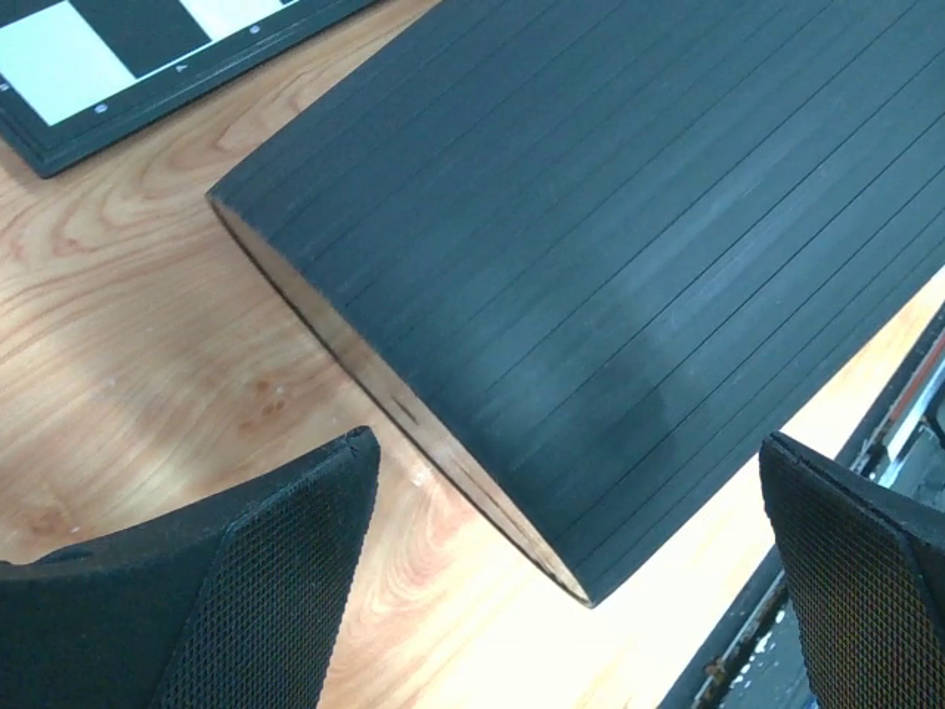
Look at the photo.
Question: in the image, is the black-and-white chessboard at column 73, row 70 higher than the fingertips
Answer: yes

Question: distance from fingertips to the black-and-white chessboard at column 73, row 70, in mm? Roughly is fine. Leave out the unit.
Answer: 251

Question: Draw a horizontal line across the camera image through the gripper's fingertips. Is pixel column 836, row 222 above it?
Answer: yes

